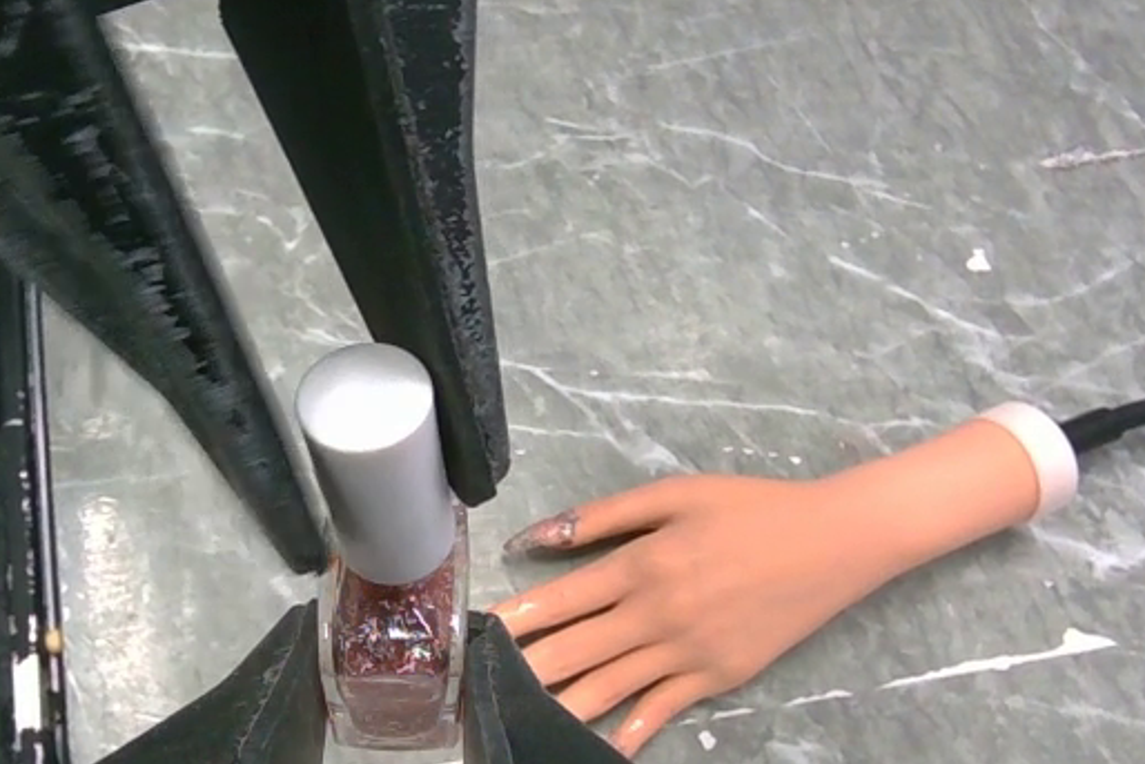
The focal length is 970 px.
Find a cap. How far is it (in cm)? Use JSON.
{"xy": [366, 393], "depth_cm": 10.7}
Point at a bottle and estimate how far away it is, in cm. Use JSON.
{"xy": [393, 593], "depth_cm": 12.7}
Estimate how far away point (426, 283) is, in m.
0.10
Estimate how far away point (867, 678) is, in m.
0.40
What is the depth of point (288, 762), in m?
0.10
